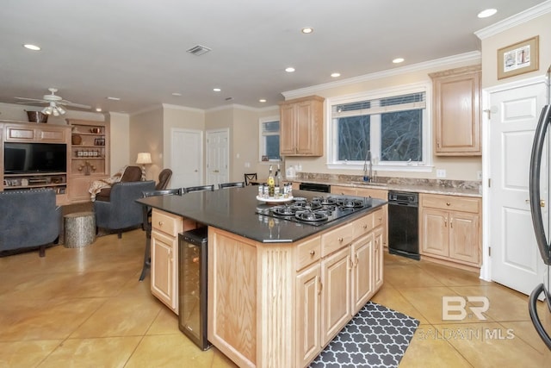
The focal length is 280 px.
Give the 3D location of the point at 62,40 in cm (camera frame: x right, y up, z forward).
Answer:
(-243, 164, 315)

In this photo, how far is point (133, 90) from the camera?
5.45 m

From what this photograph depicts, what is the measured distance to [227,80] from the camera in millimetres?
4691

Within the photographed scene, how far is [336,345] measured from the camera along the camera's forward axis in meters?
1.93

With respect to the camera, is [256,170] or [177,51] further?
[256,170]

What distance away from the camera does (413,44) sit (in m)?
3.27

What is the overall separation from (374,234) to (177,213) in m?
1.61

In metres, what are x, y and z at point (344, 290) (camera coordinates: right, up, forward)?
(0.49, -0.75, 1.94)

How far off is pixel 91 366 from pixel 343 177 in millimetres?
4109

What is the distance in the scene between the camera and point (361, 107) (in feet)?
15.3

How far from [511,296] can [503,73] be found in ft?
7.20

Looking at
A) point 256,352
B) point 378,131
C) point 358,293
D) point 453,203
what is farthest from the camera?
point 378,131

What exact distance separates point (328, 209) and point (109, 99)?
6.21 meters

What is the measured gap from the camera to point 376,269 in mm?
2477

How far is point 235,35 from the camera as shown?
3.03m

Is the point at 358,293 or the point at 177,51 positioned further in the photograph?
the point at 177,51

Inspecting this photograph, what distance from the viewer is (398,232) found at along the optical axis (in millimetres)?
3660

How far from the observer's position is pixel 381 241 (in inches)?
99.3

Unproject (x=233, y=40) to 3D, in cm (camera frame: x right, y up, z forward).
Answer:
(-47, 164, 313)

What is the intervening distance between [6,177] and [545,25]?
9.82 m

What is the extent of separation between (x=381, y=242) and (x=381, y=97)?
2743 mm

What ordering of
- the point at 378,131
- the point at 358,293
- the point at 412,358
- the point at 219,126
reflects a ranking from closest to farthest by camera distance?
the point at 412,358 < the point at 358,293 < the point at 378,131 < the point at 219,126

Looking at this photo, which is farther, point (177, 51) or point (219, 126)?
point (219, 126)
